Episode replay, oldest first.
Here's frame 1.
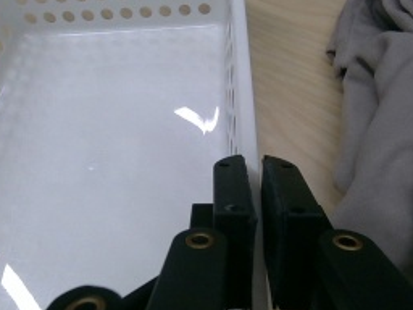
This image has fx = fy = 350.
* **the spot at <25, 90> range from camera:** 0.23 m.
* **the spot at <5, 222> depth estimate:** 0.19 m.
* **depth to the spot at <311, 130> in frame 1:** 0.21 m.
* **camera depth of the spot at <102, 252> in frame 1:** 0.17 m.
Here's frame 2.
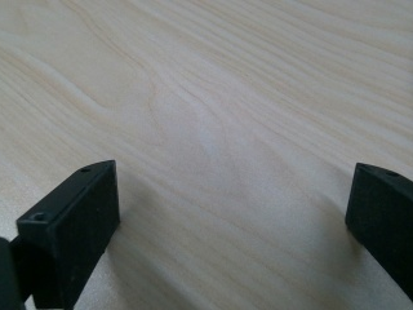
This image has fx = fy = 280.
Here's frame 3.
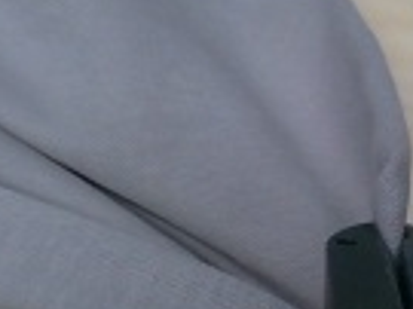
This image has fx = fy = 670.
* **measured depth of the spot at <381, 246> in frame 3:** 0.10 m.
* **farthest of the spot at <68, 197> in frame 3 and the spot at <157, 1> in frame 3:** The spot at <157, 1> in frame 3.
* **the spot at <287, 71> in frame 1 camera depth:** 0.23 m.
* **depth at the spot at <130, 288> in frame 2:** 0.09 m.
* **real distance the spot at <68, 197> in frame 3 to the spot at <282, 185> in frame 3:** 0.05 m.
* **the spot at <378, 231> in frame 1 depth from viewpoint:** 0.13 m.
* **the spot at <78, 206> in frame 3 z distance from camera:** 0.17 m.
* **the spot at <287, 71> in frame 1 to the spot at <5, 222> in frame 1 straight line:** 0.19 m.
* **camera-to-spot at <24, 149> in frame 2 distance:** 0.11 m.
